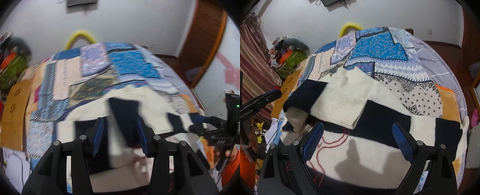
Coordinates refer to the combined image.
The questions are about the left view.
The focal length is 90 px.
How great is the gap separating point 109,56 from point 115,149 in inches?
20.40

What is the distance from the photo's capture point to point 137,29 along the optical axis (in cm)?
119.8

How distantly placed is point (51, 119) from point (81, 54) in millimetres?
445

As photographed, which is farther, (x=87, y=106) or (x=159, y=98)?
(x=159, y=98)

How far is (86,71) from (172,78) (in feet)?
1.729

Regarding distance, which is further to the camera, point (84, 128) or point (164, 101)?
point (164, 101)

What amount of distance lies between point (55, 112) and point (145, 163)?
362 millimetres

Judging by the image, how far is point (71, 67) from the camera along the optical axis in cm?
47.0

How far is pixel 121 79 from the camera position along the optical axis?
1.241 ft

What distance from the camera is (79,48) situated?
0.560 m

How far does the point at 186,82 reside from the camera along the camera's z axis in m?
1.380

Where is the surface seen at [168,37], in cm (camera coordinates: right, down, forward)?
(100.7, -124.3, 145.4)

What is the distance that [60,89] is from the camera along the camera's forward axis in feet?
1.316

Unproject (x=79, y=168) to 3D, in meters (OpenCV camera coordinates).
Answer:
(-0.027, 0.048, 0.043)

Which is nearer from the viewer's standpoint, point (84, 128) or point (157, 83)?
point (84, 128)

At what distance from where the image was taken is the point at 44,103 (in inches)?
12.91

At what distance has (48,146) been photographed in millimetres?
209
